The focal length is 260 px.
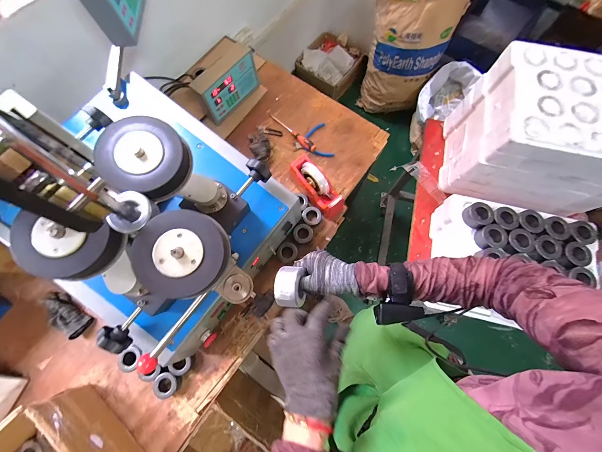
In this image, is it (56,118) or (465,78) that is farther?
(465,78)

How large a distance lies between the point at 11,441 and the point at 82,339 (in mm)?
250

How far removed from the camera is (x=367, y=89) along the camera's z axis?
1.546 m

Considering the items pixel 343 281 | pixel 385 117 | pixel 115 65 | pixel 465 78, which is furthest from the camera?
pixel 385 117

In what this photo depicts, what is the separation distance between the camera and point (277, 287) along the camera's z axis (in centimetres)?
39.6

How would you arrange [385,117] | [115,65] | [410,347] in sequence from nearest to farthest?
1. [410,347]
2. [115,65]
3. [385,117]

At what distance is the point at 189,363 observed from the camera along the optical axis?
2.274 ft

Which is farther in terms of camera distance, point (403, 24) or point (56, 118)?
point (403, 24)

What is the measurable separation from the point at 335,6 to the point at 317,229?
4.554 feet

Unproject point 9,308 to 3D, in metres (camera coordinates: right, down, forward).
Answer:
(-0.874, 0.248, 0.768)

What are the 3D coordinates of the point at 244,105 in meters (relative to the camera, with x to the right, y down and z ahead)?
(-0.207, -0.440, 0.942)

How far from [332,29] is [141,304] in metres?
1.765

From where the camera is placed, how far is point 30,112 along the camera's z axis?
43.1cm

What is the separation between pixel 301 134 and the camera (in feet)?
3.055

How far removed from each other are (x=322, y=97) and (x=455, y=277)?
80.1cm

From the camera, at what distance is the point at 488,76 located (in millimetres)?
680

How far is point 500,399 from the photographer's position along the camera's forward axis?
238 millimetres

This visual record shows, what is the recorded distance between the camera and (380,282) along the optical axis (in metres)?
0.389

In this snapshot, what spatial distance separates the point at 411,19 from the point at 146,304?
1486 mm

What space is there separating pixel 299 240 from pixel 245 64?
0.605m

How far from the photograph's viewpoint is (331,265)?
1.345 feet

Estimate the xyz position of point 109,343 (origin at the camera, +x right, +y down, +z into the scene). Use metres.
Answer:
(-0.369, 0.227, 0.494)

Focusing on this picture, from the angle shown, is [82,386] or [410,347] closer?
[410,347]
